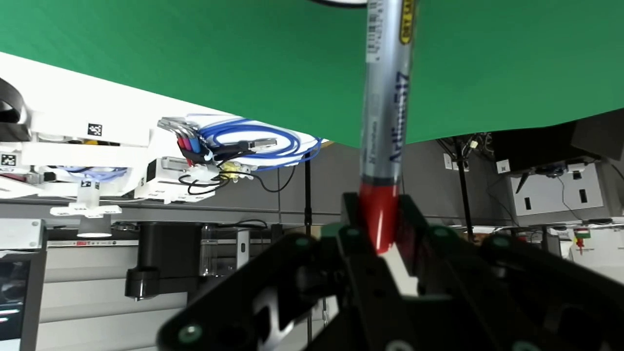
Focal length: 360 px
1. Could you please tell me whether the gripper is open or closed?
The gripper appears to be closed around a marker.
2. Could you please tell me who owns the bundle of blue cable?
I'm sorry, but I can't tell from the photo who owns the blue cable.
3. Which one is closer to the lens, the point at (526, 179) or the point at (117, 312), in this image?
The point at (117, 312)
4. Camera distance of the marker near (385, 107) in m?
0.13 m
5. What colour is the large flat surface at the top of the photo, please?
Green
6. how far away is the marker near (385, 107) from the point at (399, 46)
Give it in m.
0.02 m
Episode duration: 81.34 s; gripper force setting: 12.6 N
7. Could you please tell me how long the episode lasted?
The episode lasted 81.34 s.
